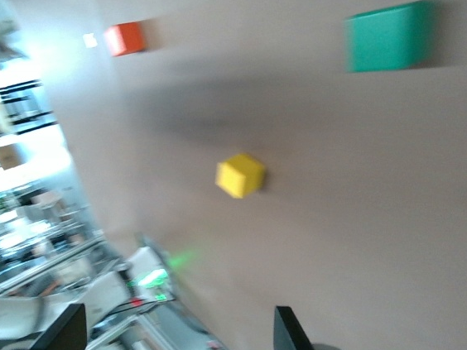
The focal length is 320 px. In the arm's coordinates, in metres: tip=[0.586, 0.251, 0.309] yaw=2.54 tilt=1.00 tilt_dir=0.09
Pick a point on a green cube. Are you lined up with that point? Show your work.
Green cube: at (389, 38)
Going straight down, the gripper lands at: (426, 129)
Error right in the image ≈ -0.044 m
Error up in the image ≈ 0.085 m
Image right, in the arm's axes = (cos(yaw), sin(yaw)) = (cos(2.54), sin(2.54)) = (-0.824, 0.566)
Image up, in the arm's axes = (-sin(yaw), cos(yaw)) = (-0.566, -0.824)
Move = error right × image right + error up × image up = -0.044 × (-0.824, 0.566) + 0.085 × (-0.566, -0.824) = (-0.012, -0.095) m
New position = tip + move = (0.586, 0.251) + (-0.012, -0.095) = (0.574, 0.156) m
Length of the move = √((-0.012)² + (-0.095)²) = 0.096 m
Lined up (within 0.02 m)? 0.096 ≥ 0.02, so no
